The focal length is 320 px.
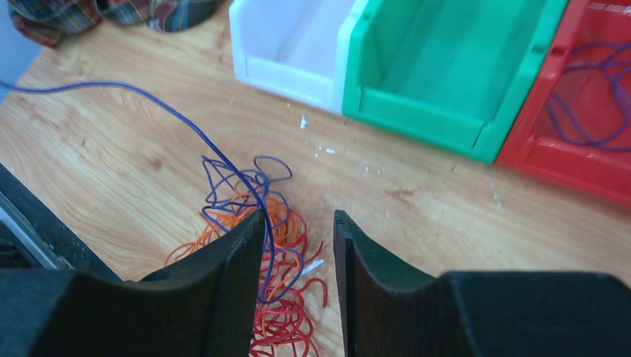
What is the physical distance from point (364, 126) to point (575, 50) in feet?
0.577

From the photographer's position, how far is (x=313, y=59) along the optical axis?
0.332 metres

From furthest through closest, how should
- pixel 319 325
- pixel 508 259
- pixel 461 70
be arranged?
pixel 461 70 > pixel 319 325 > pixel 508 259

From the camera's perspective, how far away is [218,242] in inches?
4.00

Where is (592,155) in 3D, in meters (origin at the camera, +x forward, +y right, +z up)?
(0.190, 0.168, 0.013)

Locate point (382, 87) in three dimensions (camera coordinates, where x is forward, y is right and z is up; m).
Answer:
(0.295, 0.065, 0.082)

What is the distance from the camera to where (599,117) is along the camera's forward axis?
0.234 m

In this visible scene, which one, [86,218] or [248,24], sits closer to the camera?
[248,24]

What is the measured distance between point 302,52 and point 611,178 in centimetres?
27.5

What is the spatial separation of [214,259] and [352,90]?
19.7 cm

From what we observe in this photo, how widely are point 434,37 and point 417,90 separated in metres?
0.057

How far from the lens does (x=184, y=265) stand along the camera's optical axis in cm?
8.2

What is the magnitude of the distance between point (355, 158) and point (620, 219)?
0.190 meters

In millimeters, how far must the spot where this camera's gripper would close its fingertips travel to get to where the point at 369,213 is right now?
130

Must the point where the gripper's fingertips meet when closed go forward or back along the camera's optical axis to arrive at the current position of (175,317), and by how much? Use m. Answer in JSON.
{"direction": "back", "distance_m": 0.097}

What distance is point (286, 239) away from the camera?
0.280 meters

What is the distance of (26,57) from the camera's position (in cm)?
49.8

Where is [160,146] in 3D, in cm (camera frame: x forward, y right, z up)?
(36.1, -17.3, 3.5)

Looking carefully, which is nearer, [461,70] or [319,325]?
[319,325]

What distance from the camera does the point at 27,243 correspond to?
1.248 feet

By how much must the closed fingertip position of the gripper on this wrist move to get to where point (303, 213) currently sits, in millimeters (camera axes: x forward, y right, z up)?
(136, -2, -13)

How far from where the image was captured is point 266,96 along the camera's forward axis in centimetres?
33.8

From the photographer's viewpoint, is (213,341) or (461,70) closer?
(213,341)

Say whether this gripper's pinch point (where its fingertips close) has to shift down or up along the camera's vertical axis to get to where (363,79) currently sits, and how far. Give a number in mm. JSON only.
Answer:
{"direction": "up", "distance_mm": 97}

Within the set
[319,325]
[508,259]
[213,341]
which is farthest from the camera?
[319,325]

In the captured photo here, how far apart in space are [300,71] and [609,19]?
25.0 centimetres

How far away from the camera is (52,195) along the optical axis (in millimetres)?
391
